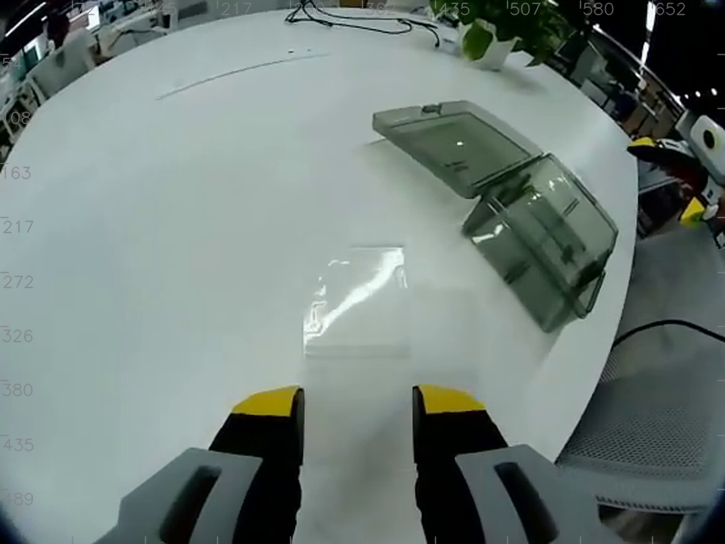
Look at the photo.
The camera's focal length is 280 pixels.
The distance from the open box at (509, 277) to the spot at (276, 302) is 163 millimeters.
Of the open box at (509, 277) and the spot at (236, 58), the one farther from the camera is the spot at (236, 58).
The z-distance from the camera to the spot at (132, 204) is 167 millimeters.
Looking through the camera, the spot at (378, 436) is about 131 millimeters away.
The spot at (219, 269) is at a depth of 159 millimeters.
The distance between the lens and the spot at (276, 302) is 157 millimeters.
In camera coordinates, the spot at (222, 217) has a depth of 176 millimeters.
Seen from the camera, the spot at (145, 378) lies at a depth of 117 millimeters.
